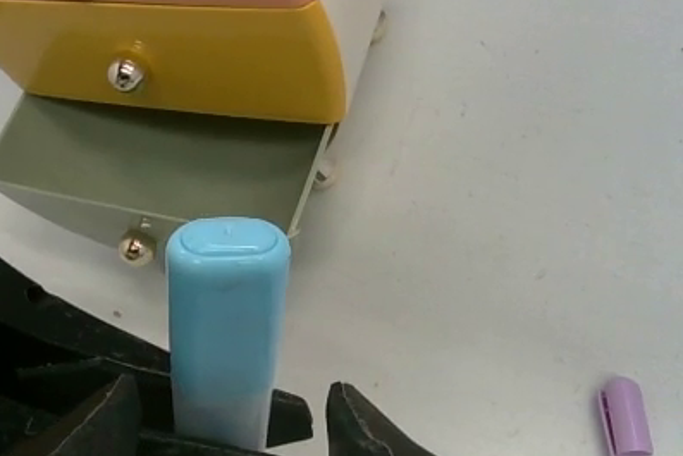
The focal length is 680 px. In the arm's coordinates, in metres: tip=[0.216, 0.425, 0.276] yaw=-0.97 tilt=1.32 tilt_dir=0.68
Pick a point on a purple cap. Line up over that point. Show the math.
Purple cap: at (620, 400)
Spot straight below the gripper: (230, 400)
Offset right in the picture ≈ 0.128 m
Offset up in the picture ≈ 0.060 m
Picture right, in the arm's axes = (cos(yaw), sin(yaw)) = (cos(-0.97), sin(-0.97)) = (0.565, -0.825)
Picture up, in the arm's axes = (-sin(yaw), cos(yaw)) = (0.825, 0.565)
Move = offset right · picture right + offset up · picture up = 0.128 · (0.565, -0.825) + 0.060 · (0.825, 0.565) = (0.122, -0.072) m
Target = tip + move = (0.216, 0.425) + (0.122, -0.072) = (0.338, 0.353) m
Distance to move = √(0.122² + (-0.072)²) = 0.142 m
Lined up to begin with (within 0.02 m)? 0.142 ≥ 0.02, so no
